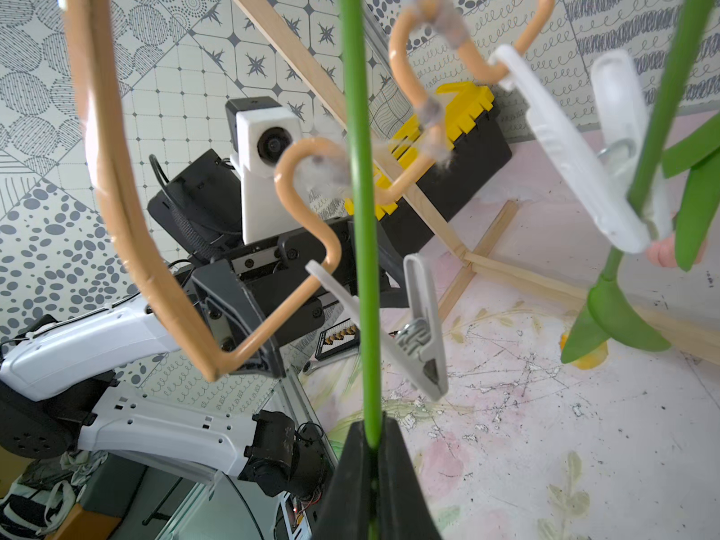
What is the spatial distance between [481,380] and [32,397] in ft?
1.720

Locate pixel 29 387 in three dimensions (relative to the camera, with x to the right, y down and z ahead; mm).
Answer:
(-342, 113, 327)

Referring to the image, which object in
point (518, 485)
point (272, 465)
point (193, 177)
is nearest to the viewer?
point (193, 177)

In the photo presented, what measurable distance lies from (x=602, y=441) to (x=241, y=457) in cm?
43.5

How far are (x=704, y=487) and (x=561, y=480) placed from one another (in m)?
0.104

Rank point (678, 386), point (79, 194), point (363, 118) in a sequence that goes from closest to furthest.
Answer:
1. point (363, 118)
2. point (678, 386)
3. point (79, 194)

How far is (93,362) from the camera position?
1.057 feet

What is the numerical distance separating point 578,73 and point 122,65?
805mm

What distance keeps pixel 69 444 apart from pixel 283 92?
65.7 centimetres

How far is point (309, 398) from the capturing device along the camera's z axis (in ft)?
2.197

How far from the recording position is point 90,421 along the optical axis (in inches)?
14.69

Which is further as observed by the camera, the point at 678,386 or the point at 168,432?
the point at 168,432

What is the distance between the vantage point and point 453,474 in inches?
14.84

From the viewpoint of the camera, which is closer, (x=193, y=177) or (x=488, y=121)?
(x=193, y=177)

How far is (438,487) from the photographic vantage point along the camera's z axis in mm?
381

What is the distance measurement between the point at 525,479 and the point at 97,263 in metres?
0.758

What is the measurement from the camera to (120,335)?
30.5 cm

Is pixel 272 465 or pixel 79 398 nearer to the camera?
pixel 79 398

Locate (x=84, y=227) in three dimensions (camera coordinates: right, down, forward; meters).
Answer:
(-0.505, -0.073, 0.569)

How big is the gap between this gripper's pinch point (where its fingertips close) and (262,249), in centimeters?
14.8

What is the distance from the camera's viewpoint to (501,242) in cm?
53.3

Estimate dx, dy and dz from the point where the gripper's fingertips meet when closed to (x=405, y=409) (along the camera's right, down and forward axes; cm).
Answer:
(6.9, 15.5, 38.3)

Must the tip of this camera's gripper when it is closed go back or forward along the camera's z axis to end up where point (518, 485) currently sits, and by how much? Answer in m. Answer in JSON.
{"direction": "forward", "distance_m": 0.229}

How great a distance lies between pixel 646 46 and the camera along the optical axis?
419mm

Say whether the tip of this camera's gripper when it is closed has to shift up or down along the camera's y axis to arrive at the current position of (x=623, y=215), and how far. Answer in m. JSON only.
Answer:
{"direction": "up", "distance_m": 0.066}

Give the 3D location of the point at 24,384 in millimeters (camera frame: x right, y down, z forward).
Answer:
(-344, 109, 324)

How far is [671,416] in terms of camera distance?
0.272 meters
